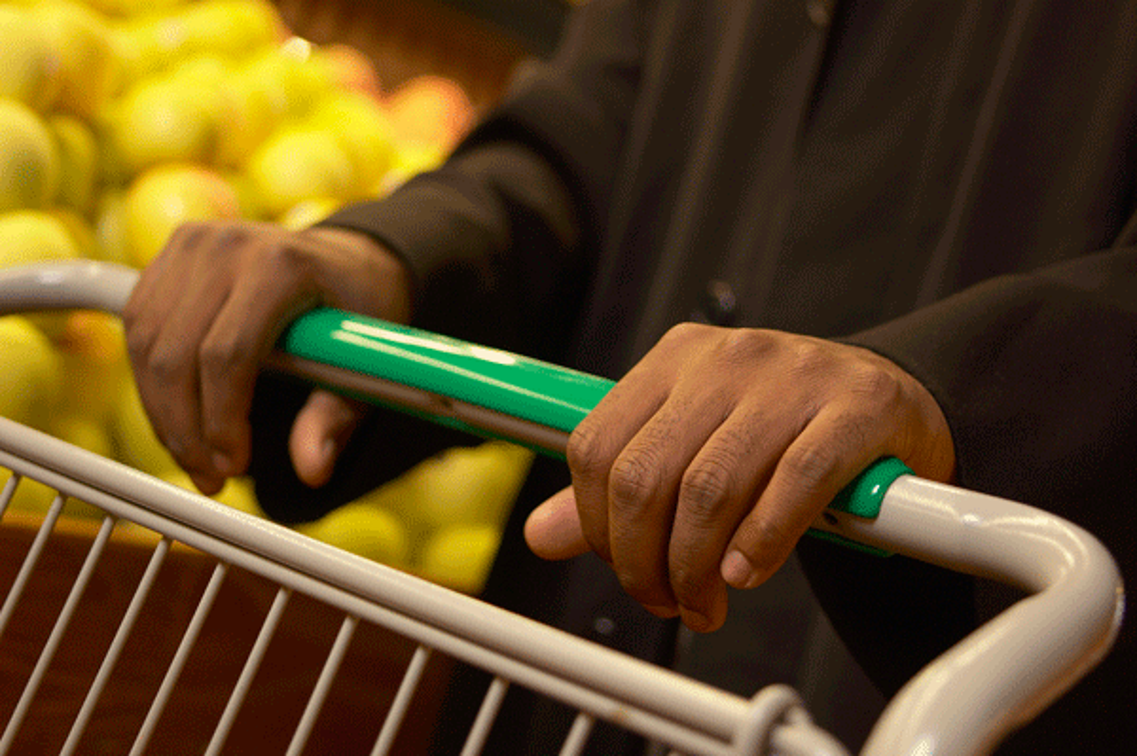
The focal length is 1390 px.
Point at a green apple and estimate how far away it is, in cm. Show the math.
Position in the image: (173, 205)
Endpoints: (127, 230), (224, 179)
Apparent size = √((224 − 127)² + (230 − 179)²) = 110 px
Real size ≈ 6.8 cm
Depth = focal length × real size / apparent size = 1390 × 6.8 / 110 = 85.9 cm
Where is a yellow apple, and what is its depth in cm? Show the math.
Position in the image: (469, 484)
Endpoints: (408, 512), (531, 461)
Apparent size = √((531 − 408)² + (512 − 461)²) = 133 px
Real size ≈ 8.6 cm
Depth = focal length × real size / apparent size = 1390 × 8.6 / 133 = 89.9 cm
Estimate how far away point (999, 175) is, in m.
0.608
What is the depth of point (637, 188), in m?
0.756
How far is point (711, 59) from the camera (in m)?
0.767
